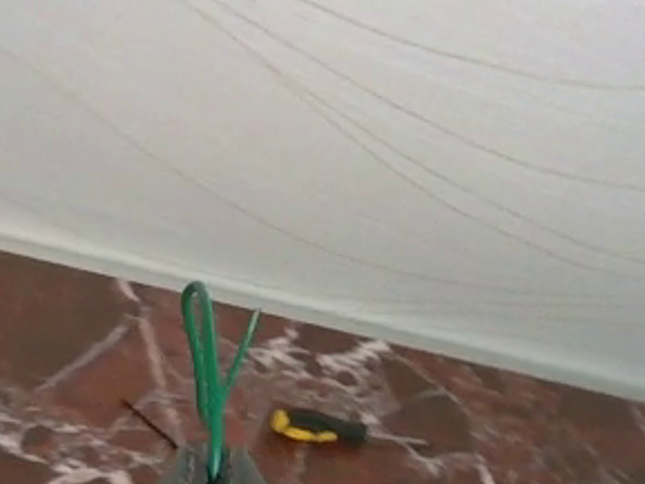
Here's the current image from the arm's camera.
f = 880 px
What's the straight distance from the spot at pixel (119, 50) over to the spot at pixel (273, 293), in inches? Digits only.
10.5
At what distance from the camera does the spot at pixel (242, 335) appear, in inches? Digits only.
29.3
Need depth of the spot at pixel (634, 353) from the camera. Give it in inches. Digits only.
37.2
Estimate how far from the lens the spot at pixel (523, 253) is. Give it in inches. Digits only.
32.7
